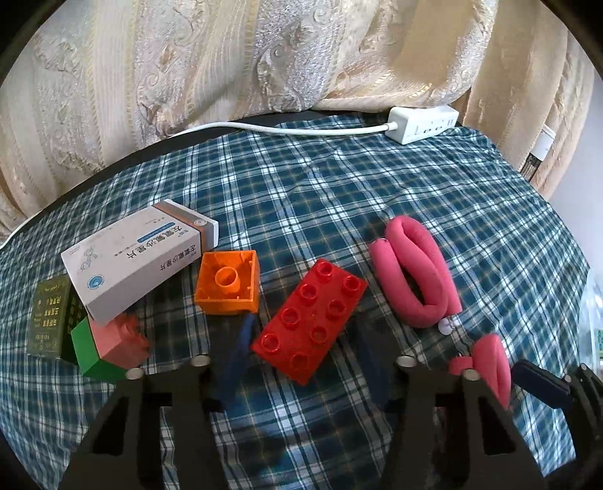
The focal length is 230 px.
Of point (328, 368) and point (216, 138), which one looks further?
point (216, 138)

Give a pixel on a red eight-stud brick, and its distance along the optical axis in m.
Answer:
(310, 320), 0.109 m

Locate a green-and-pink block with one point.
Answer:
(109, 346)

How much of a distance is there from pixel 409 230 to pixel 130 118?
1.115ft

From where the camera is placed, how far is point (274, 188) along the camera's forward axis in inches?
7.58

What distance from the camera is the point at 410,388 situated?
0.061 meters

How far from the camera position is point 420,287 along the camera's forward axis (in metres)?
0.125

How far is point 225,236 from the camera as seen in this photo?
163mm

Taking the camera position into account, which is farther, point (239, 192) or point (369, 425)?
point (239, 192)

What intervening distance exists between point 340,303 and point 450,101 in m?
0.333

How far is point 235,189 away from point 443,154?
0.884 ft

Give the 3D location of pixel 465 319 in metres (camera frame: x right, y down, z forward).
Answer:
(0.110, 0.043, 0.125)

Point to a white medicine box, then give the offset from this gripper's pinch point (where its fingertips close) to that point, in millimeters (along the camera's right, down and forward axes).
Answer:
(139, 259), offset (-87, -32, -28)

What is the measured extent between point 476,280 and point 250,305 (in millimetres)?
163

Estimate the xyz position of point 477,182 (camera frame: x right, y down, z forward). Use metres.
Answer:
(0.217, -0.090, 0.217)

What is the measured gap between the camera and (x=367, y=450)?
0.083 m

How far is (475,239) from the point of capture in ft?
0.539

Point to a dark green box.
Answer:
[49, 316]

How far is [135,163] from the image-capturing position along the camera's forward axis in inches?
9.18

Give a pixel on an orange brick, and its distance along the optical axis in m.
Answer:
[230, 283], 0.120 m

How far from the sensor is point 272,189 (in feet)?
0.631

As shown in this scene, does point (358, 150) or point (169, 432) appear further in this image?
point (358, 150)
